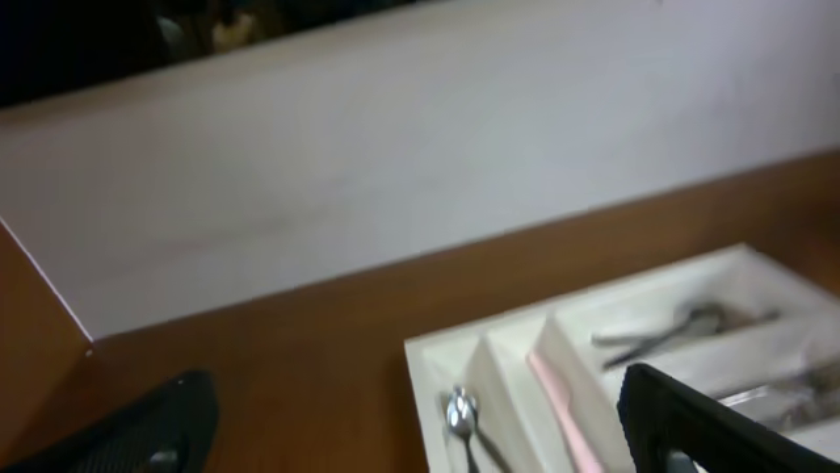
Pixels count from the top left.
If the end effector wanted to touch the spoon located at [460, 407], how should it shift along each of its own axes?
4.0 centimeters right, then 27.8 centimeters down, then 24.6 centimeters forward
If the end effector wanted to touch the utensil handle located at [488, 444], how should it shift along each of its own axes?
6.7 centimeters right, then 29.6 centimeters down, then 21.5 centimeters forward
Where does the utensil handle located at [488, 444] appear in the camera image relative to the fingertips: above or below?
below
